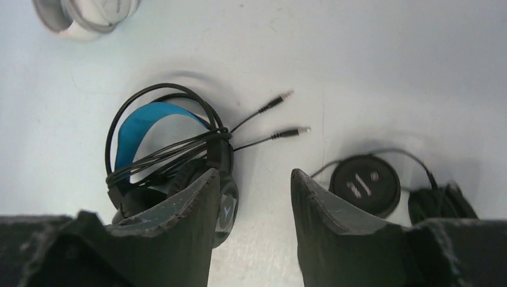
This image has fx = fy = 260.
> Suppose this picture is shown in an ordinary, unmirrored preview. Does the earcup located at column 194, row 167 appear on the right or left side of the white headphones?
Right.
> If a pointer moved straight across the picture from right to left, would it pass the white headphones before the earcup?
No.
